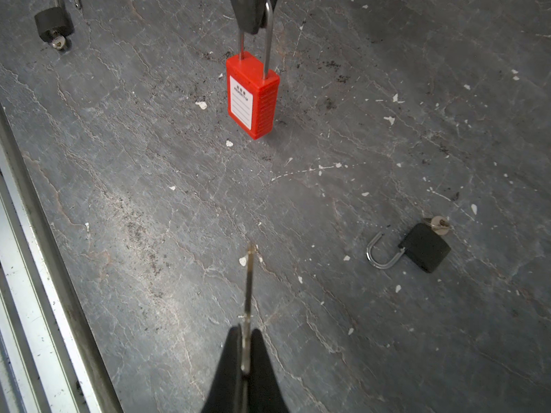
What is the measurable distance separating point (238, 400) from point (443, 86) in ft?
1.072

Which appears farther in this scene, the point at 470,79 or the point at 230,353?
the point at 470,79

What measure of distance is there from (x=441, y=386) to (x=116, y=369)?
0.280m

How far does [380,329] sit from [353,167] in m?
0.142

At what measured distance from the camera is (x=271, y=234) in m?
0.225

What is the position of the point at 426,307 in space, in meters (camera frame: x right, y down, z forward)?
(0.132, 0.084, 0.229)

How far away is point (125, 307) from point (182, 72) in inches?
9.26

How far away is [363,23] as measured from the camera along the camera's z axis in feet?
0.914

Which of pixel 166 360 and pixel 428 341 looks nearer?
pixel 166 360

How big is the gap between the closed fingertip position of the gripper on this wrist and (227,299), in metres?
0.124

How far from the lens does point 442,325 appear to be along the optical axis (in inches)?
8.94

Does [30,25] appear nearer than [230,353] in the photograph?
No

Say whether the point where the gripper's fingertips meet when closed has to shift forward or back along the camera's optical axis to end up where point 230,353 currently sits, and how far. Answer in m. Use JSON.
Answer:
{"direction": "back", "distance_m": 0.019}

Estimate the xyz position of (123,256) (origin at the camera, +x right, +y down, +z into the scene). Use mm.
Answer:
(-147, 45, 205)

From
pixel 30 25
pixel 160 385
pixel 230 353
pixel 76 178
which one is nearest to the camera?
pixel 230 353

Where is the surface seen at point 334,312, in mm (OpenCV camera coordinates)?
(51, 90, 218)

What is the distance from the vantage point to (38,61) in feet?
0.761

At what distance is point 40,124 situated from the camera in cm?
21.9

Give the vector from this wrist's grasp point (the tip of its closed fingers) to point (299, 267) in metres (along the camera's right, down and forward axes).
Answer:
(0.034, 0.003, 0.129)

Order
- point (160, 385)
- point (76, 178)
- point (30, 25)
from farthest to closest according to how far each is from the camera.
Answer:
1. point (30, 25)
2. point (76, 178)
3. point (160, 385)

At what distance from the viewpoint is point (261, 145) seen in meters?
0.240

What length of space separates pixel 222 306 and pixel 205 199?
9.6 cm

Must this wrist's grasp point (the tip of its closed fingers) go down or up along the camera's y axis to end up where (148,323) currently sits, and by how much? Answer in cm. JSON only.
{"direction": "down", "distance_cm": 4.9}

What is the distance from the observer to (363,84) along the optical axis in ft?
0.866

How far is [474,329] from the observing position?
9.03 inches

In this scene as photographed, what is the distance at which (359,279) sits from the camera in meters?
0.226

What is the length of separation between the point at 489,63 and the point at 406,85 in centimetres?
9.2
